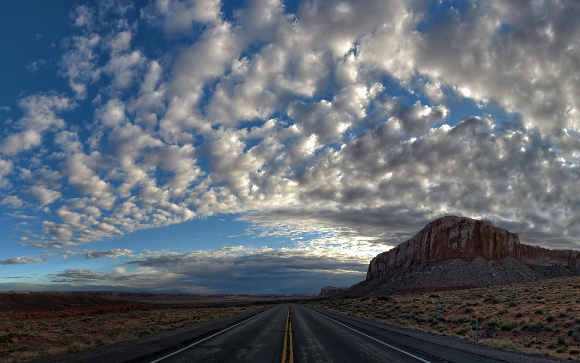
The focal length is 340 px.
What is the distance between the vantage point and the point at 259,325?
26.0m

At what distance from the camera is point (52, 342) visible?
24.1 meters

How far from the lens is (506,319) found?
22.8m

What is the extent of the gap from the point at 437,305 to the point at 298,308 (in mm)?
33938

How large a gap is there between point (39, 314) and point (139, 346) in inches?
2557

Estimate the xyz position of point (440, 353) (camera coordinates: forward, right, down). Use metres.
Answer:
(12.41, 5.43, 6.20)

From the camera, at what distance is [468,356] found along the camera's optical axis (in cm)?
1179

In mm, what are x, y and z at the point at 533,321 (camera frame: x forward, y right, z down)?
(20922, 14837, 8488)

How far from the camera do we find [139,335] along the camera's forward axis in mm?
21141

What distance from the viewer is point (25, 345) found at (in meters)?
22.1

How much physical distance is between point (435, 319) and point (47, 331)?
113 ft

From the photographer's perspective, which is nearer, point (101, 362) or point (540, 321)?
point (101, 362)

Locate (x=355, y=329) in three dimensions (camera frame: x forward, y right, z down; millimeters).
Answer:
(21109, 4052, 9093)

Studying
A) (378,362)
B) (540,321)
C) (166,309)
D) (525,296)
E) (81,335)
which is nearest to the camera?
(378,362)

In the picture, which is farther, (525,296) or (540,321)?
(525,296)

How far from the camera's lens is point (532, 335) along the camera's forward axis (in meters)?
18.4

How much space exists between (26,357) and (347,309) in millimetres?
41956

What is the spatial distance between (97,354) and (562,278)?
2855 inches

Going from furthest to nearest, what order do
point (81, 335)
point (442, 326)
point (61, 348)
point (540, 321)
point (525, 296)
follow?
point (525, 296) → point (81, 335) → point (442, 326) → point (540, 321) → point (61, 348)

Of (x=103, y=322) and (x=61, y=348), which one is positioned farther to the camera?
(x=103, y=322)

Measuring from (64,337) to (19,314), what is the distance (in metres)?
47.6

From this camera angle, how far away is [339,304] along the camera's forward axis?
71.9m

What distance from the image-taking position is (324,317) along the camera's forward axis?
33344 millimetres
